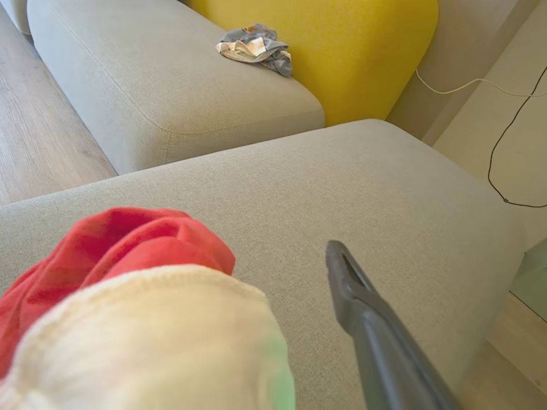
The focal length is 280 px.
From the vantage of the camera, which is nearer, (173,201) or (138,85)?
(173,201)

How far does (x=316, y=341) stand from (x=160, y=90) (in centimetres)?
61.8

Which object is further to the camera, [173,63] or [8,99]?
[8,99]

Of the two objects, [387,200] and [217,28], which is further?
[217,28]

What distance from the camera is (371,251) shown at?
426mm

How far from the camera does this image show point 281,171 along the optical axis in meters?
0.517

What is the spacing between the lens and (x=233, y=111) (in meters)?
0.655

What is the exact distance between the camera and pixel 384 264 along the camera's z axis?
417mm

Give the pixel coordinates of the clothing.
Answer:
(130, 318)

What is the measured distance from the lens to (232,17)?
3.400ft

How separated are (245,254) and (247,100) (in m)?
0.465

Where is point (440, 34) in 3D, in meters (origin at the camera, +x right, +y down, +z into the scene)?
(0.505, -0.518, 0.849)

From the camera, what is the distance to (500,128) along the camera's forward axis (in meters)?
0.962

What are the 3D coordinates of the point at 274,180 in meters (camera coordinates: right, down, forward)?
(0.001, -0.042, 0.493)

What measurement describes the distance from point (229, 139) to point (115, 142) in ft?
0.989

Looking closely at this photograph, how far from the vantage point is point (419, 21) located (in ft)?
2.564

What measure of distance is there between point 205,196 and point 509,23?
973 millimetres

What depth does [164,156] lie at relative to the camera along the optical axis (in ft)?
1.956
